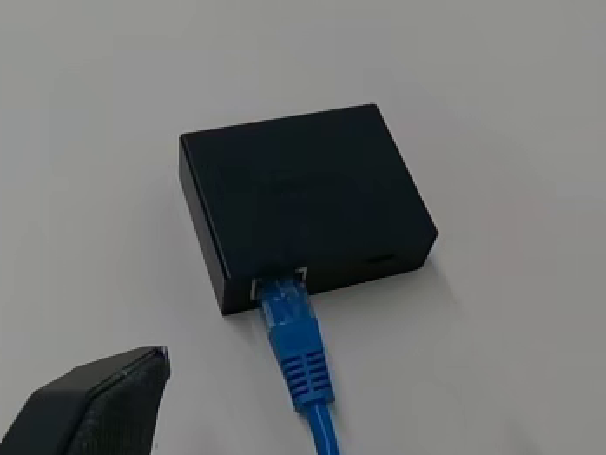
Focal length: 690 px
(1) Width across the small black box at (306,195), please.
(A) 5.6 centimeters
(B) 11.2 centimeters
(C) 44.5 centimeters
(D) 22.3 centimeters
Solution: A
